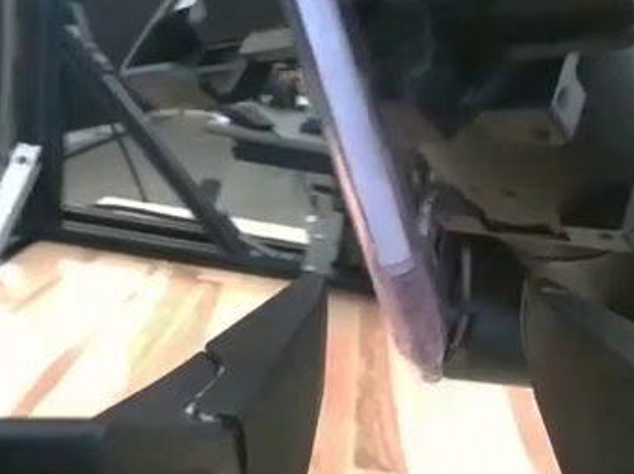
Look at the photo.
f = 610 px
Horizontally, the translucent purple pen at x=339, y=118 is offset from the gripper to the left.
The distance between the camera and the translucent purple pen at x=339, y=118 comes out to 9 cm.
The gripper-frame vertical offset from the gripper line to the translucent purple pen at x=339, y=118 comes out to 4 cm up.
